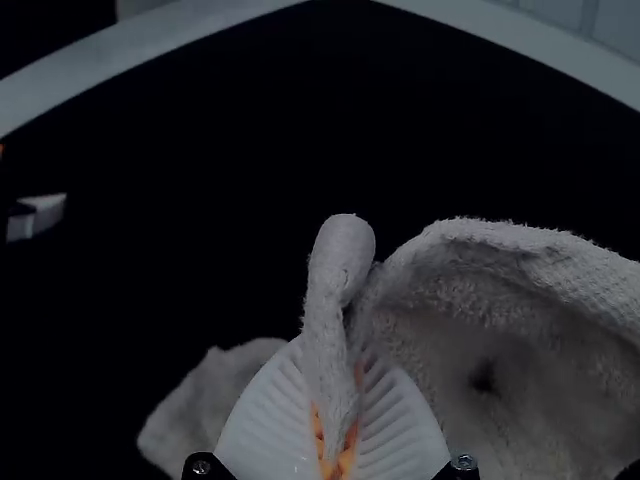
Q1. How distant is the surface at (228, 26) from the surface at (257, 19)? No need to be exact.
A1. roughly 4 centimetres

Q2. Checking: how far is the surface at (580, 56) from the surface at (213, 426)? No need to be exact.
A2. roughly 79 centimetres

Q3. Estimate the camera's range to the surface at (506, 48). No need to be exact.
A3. roughly 69 centimetres

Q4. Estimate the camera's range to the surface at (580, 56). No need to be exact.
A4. roughly 76 centimetres

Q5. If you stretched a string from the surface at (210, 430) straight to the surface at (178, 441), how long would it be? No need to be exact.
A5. roughly 2 centimetres

